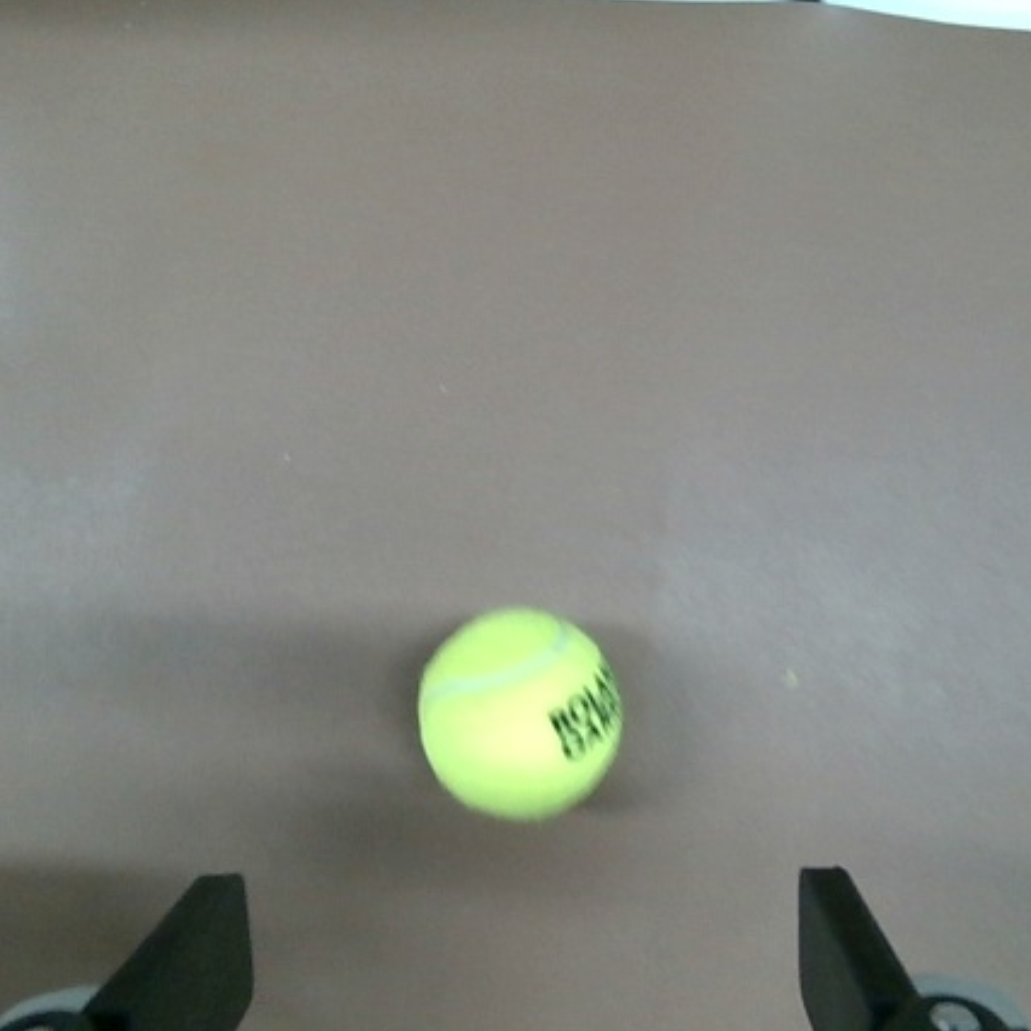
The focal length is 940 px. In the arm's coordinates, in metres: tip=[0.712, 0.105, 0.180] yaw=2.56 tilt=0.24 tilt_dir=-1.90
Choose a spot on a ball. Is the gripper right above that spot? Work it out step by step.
Ball: at (521, 715)
Where the gripper would land: (575, 787)
Gap right in the picture ≈ -0.016 m
Gap up in the picture ≈ 0.024 m
Picture right, in the arm's axes = (cos(yaw), sin(yaw)) = (cos(2.56), sin(2.56)) = (-0.836, 0.549)
Picture up, in the arm's axes = (-sin(yaw), cos(yaw)) = (-0.549, -0.836)
Move = gap right × picture right + gap up × picture up = -0.016 × (-0.836, 0.549) + 0.024 × (-0.549, -0.836) = (0.000, -0.029) m
Goal = tip + move = (0.712, 0.105) + (0.000, -0.029) = (0.712, 0.076) m
Distance to move = √(0.000² + (-0.029)²) = 0.029 m
Lined up (within 0.02 m)? 0.029 ≥ 0.02, so no
